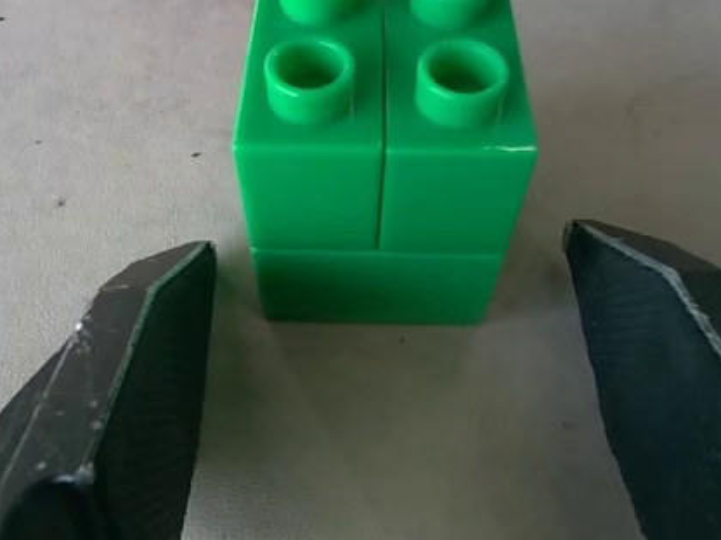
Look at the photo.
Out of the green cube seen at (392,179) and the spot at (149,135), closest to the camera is the green cube seen at (392,179).
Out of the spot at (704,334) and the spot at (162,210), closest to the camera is the spot at (704,334).
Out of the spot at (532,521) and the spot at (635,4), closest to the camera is the spot at (532,521).
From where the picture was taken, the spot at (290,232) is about 8.2cm away.
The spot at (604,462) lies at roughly 9.1cm from the camera.
